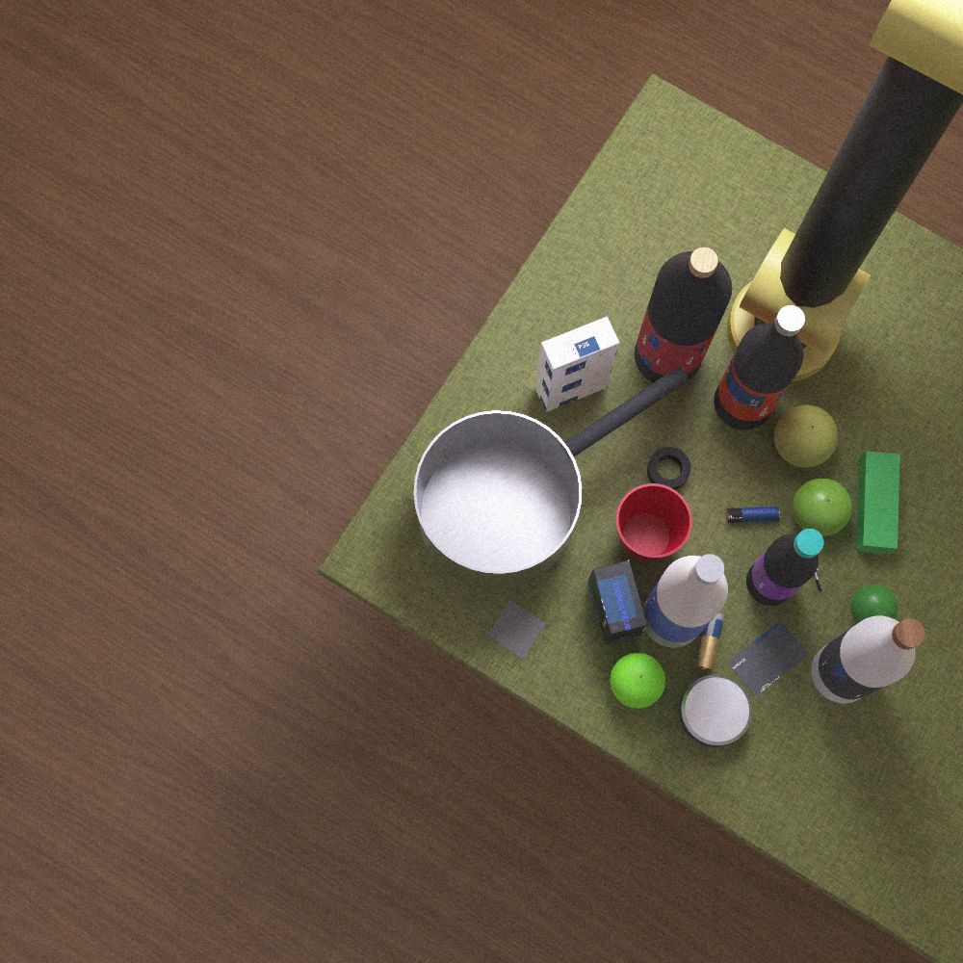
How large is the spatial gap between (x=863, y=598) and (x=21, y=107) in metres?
1.771

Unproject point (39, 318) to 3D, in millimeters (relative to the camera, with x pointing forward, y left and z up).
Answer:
(2678, 763, 282)

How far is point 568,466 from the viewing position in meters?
1.885

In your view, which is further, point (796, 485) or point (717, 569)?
point (796, 485)

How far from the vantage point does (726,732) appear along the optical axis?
1850 millimetres

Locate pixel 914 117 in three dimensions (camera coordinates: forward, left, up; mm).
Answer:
(1458, -407, 342)

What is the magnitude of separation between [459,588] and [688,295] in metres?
0.467

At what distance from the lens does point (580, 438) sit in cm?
185.4

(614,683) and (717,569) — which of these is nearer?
(717,569)

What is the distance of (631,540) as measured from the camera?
1.940m

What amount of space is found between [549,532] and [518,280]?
13.42 inches

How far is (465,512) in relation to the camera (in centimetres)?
194.7

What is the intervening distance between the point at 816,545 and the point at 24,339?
1535mm

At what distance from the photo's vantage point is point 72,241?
106.92 inches

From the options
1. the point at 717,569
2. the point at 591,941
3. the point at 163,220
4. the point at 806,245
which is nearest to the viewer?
the point at 717,569

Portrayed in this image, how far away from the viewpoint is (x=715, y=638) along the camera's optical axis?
1893 millimetres

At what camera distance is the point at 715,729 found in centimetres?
185.0
